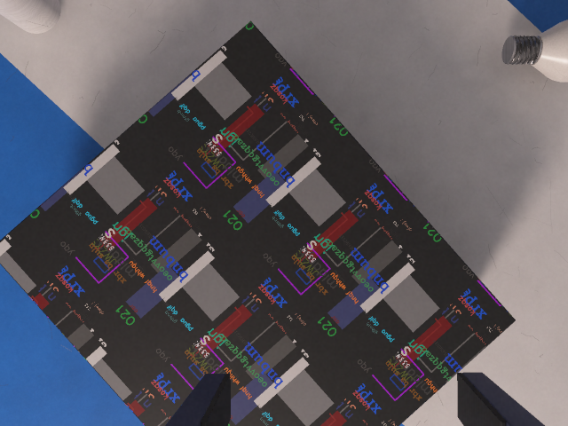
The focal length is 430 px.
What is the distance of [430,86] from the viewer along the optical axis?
27.5 centimetres

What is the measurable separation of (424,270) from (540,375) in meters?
0.136

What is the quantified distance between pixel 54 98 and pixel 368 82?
8.04 inches

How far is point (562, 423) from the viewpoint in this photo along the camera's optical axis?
271mm

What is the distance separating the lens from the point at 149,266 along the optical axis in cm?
21.9

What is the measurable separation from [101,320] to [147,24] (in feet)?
0.615

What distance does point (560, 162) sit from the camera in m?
0.272

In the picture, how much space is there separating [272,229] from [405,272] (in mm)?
71

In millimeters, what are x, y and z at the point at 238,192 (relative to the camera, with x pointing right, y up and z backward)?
(-23, 11, -218)

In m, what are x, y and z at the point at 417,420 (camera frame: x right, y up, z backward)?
(0.087, -0.135, -0.274)

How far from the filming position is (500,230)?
27.3 cm

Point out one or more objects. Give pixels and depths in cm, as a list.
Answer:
- box (251, 259): 21.8 cm
- bulb (559, 50): 24.2 cm

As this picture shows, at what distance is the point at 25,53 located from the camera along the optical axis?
11.17 inches

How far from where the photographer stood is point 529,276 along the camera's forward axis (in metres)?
0.272

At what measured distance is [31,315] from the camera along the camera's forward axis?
0.934ft
